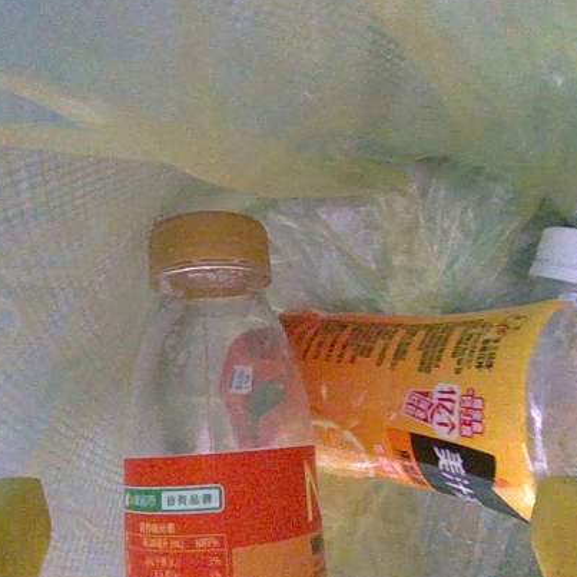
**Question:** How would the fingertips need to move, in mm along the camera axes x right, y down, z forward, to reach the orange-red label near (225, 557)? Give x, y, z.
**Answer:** (-15, 31, 45)

